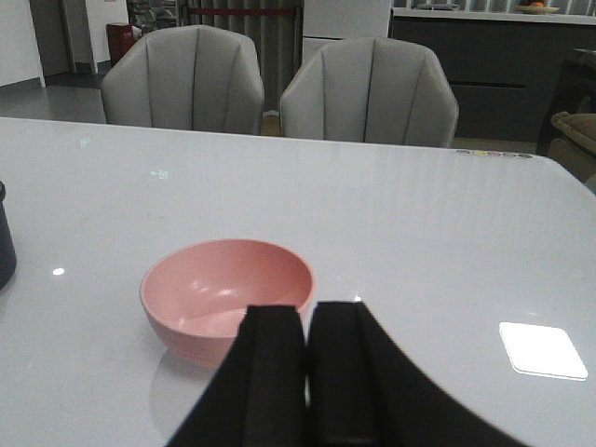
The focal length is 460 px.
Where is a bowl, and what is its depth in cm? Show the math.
Pixel: (197, 292)
Opposite edges: (155, 332), (292, 252)
Span in the image = sqrt((292 - 155)**2 + (332 - 252)**2) = 159 px
Physical span ~ 13.1 cm
Distance from the camera = focal length * physical span / span in the image = 460 * 13.1 / 159 = 37.9 cm
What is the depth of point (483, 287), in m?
0.468
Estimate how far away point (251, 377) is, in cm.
8.4
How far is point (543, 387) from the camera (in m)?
0.349
